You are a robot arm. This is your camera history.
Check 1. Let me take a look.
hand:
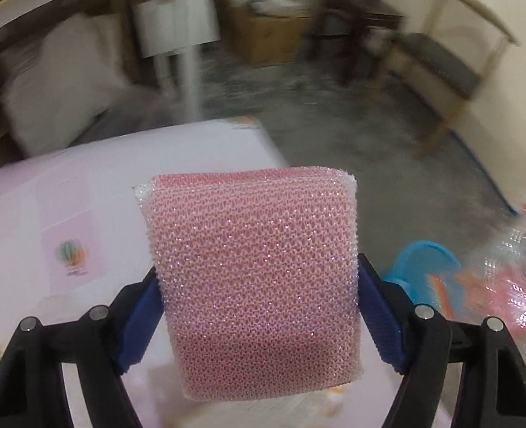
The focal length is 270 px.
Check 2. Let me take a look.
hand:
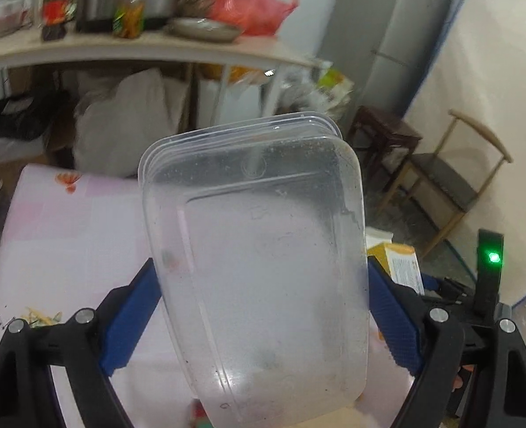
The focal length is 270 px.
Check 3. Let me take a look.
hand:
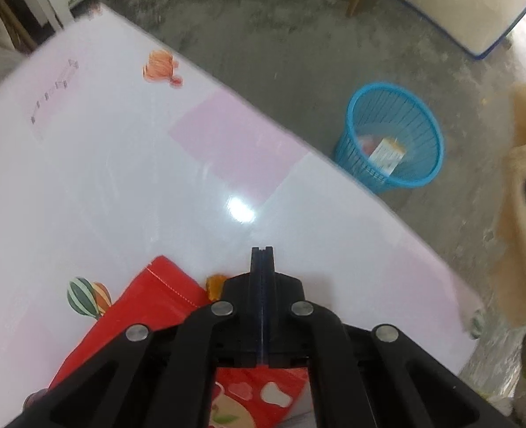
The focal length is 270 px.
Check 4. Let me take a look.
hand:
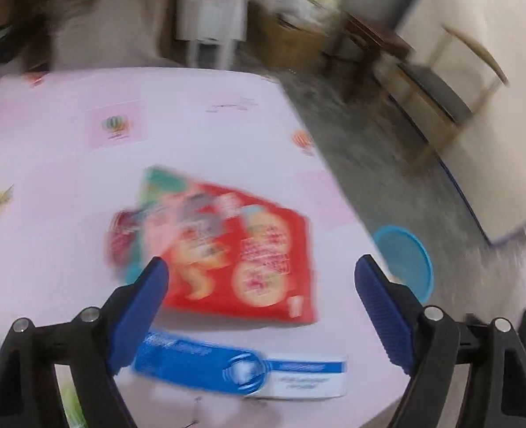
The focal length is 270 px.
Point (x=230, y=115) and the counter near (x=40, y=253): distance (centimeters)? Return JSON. {"value_cm": 34.3}
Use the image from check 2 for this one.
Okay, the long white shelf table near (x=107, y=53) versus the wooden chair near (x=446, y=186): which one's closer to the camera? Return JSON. {"value": "long white shelf table"}
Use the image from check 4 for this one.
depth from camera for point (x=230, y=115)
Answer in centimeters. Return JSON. {"value_cm": 41.3}
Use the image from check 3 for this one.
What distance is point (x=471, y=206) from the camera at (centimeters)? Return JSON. {"value_cm": 72.6}
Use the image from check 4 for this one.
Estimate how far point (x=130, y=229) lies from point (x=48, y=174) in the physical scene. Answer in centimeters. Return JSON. {"value_cm": 19.7}
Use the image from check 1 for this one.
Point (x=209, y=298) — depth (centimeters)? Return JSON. {"value_cm": 9.6}
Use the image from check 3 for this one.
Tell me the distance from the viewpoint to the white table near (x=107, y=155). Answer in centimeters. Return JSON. {"value_cm": 19.6}
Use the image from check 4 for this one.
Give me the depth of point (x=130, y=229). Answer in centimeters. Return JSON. {"value_cm": 21.6}
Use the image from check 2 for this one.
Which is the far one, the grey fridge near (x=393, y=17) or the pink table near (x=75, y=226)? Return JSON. {"value": "grey fridge"}
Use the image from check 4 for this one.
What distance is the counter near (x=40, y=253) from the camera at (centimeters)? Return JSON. {"value_cm": 23.3}
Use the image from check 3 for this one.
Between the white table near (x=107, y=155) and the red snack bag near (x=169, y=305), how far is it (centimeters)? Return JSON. {"value_cm": 13.2}
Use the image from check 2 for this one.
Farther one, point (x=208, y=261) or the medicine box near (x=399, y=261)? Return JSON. {"value": "medicine box near (x=399, y=261)"}
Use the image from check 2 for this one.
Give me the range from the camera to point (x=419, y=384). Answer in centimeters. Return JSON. {"value_cm": 4.9}
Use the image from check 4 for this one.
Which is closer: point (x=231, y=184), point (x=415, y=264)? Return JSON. {"value": "point (x=231, y=184)"}
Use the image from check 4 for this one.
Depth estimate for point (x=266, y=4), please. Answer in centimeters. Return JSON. {"value_cm": 116.8}
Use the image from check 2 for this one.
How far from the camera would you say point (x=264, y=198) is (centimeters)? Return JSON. {"value_cm": 10.9}
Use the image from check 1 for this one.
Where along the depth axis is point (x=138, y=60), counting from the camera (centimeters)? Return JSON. {"value_cm": 108.5}
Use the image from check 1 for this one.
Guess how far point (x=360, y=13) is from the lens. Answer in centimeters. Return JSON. {"value_cm": 85.2}
